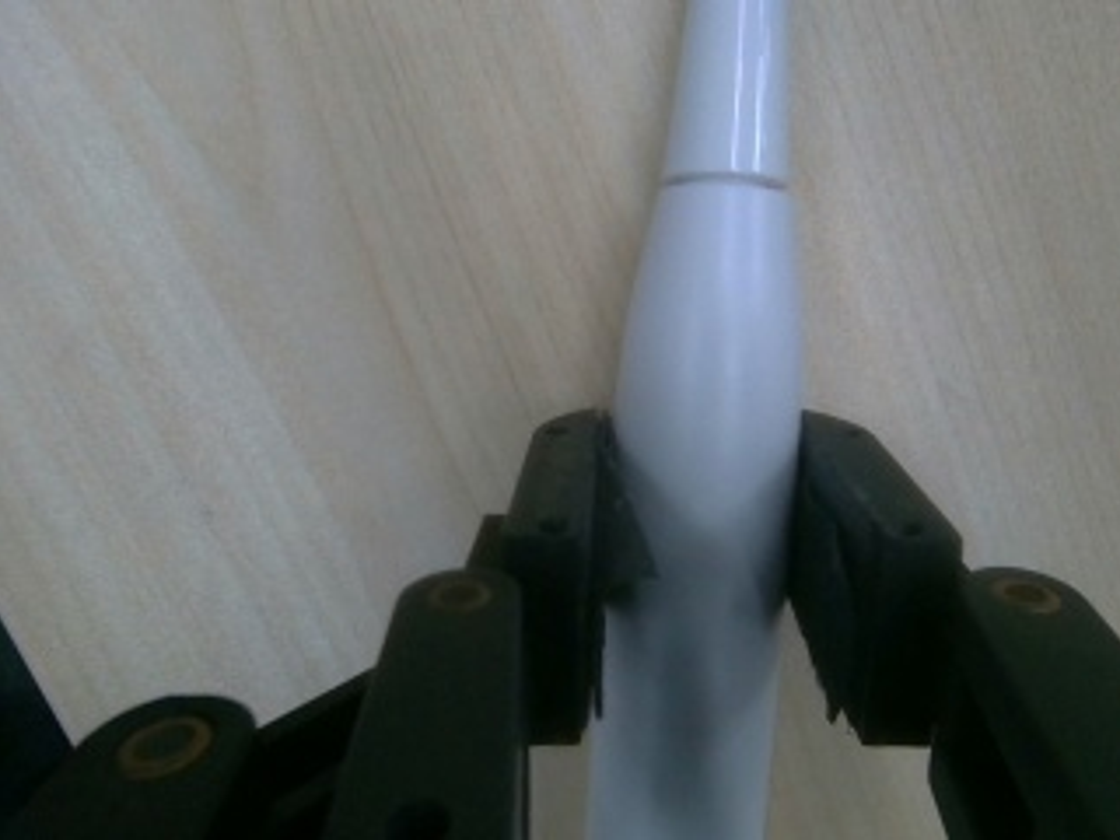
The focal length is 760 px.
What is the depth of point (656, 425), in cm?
8.5
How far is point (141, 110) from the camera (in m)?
0.11
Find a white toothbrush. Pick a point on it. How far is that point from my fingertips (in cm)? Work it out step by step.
Where the fingertips would meet: at (685, 464), depth ~ 11.2 cm
White toothbrush: at (708, 369), depth ~ 8.3 cm
Ahead = object depth - fingertip depth = 8.3 - 11.2 = -2.9 cm
Right of the fingertips ~ 0.0 cm
Down from the fingertips ~ -1.2 cm
Total distance = sqrt(ahead**2 + right**2 + down**2) = sqrt((-2.9)**2 + 0.0**2 + (-1.2)**2) = 3.1 cm
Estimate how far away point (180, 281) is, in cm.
11.1
